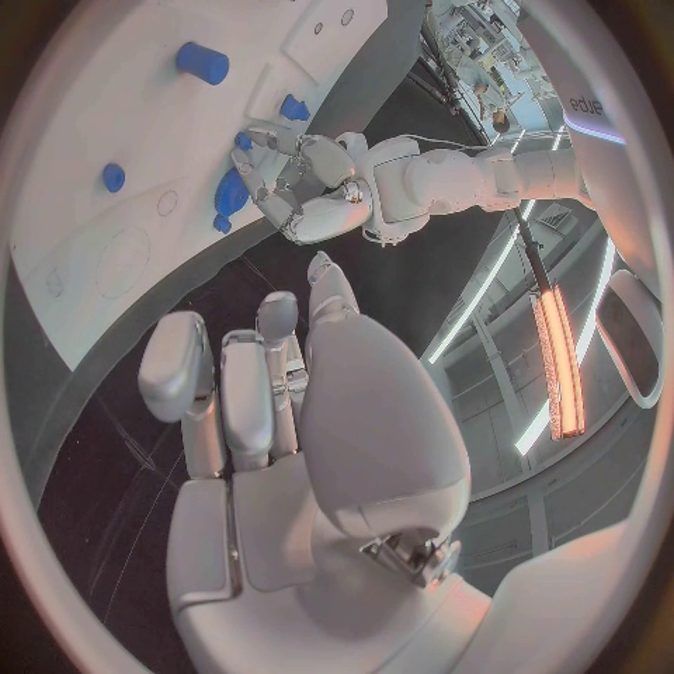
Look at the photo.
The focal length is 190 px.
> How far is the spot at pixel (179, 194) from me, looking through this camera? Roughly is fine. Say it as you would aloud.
Thirteen centimetres.
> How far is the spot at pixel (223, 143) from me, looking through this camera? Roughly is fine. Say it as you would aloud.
Fourteen centimetres.
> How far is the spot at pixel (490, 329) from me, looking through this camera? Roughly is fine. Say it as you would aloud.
One hundred ninety-nine centimetres.
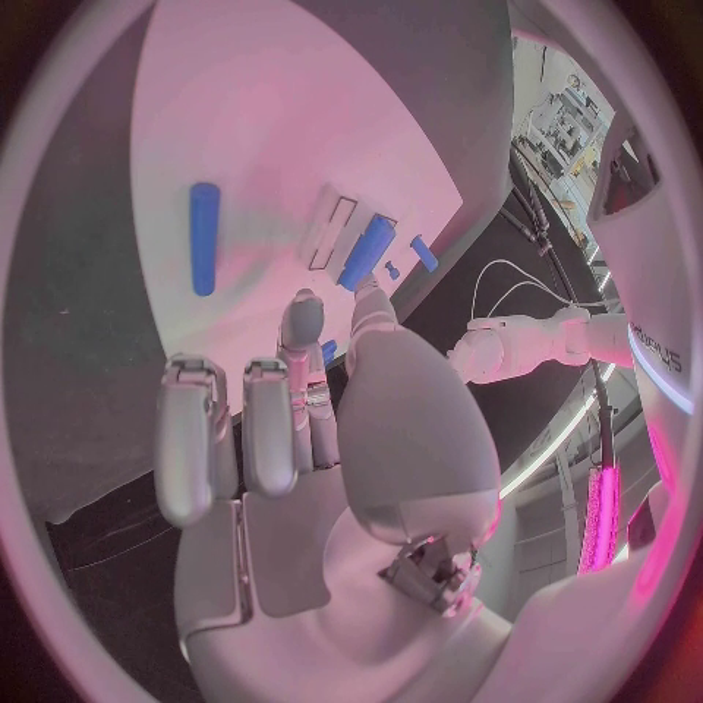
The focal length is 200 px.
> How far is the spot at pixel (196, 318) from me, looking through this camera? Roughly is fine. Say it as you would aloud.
Twelve centimetres.
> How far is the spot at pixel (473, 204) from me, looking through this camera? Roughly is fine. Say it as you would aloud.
Thirty-one centimetres.
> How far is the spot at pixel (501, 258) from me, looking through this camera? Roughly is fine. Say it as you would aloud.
Fifty-six centimetres.
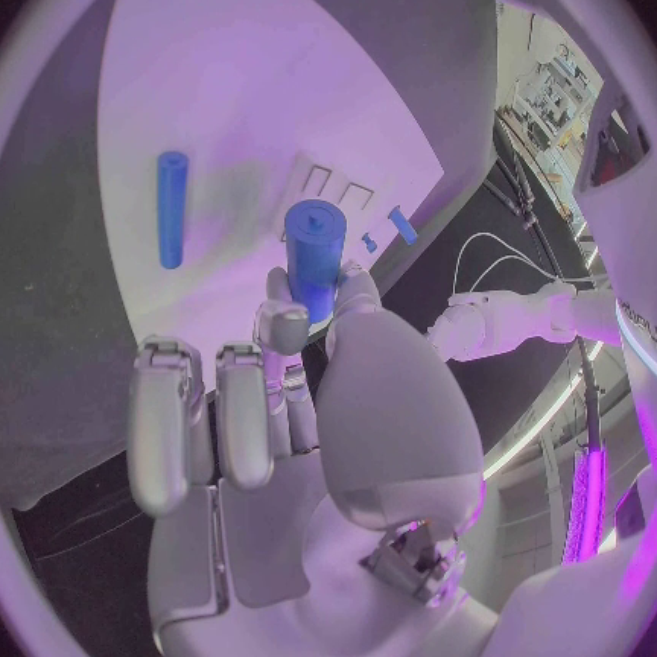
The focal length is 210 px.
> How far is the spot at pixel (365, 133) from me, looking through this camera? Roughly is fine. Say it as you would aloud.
Thirteen centimetres.
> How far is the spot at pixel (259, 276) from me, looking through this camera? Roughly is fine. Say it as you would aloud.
Nineteen centimetres.
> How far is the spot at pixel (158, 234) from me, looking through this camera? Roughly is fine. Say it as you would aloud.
Eight centimetres.
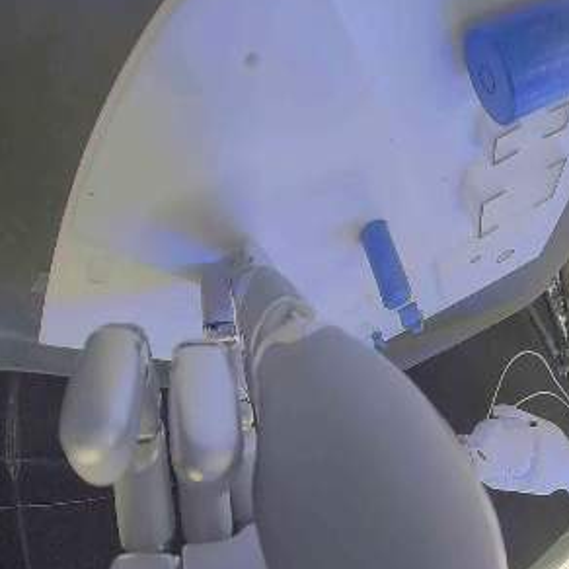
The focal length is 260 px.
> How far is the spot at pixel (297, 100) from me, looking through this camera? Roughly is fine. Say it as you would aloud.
Nine centimetres.
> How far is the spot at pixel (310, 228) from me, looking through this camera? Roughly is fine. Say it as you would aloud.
Fifteen centimetres.
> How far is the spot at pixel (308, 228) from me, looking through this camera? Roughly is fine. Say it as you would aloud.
Fifteen centimetres.
